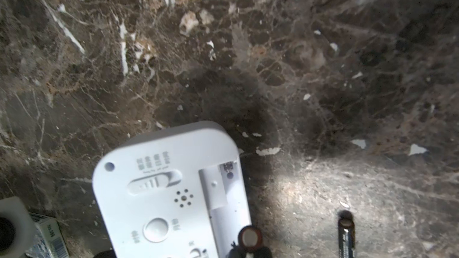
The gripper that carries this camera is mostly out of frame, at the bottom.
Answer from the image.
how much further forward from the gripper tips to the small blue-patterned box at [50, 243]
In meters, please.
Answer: about 0.137m
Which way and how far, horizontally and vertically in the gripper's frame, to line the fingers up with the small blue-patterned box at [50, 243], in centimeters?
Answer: left by 29.2cm / down by 17.2cm
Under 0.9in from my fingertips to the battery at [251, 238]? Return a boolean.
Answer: true
